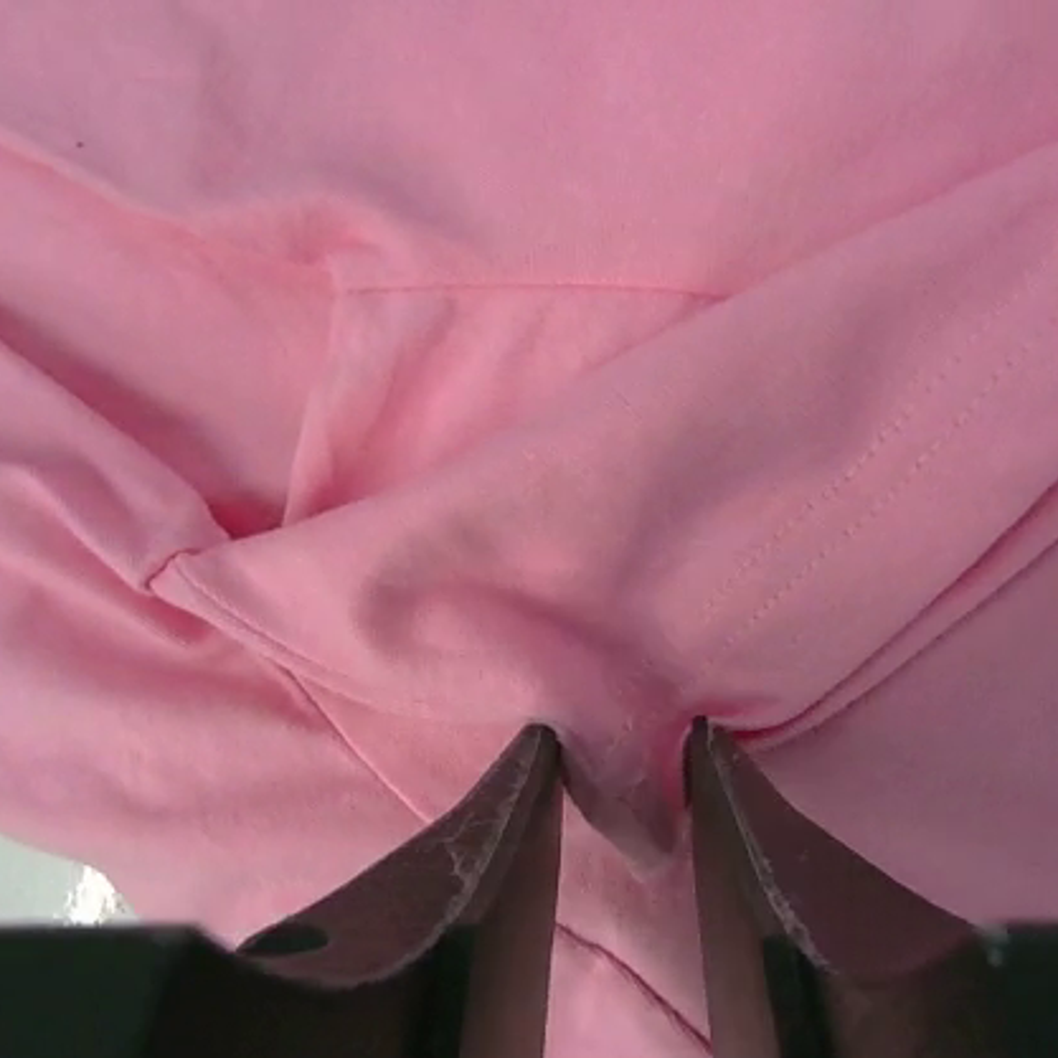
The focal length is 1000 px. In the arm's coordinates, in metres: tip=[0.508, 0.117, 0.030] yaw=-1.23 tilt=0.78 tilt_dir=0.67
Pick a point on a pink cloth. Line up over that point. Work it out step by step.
Pink cloth: pixel (932, 394)
Spot straight below the gripper: (643, 733)
Error right in the image ≈ 0.043 m
Error up in the image ≈ 0.052 m
Image right, in the arm's axes = (cos(yaw), sin(yaw)) = (cos(-1.23), sin(-1.23)) = (0.334, -0.942)
Image up, in the arm's axes = (-sin(yaw), cos(yaw)) = (0.942, 0.334)
Move = error right * image right + error up * image up = 0.043 * (0.334, -0.942) + 0.052 * (0.942, 0.334) = (0.063, -0.023) m
Goal = tip + move = (0.508, 0.117) + (0.063, -0.023) = (0.571, 0.094) m
Length of the move = sqrt(0.063^2 + (-0.023)^2) = 0.067 m
Lined up before the move (within 0.02 m)? 0.067 >= 0.02, so no
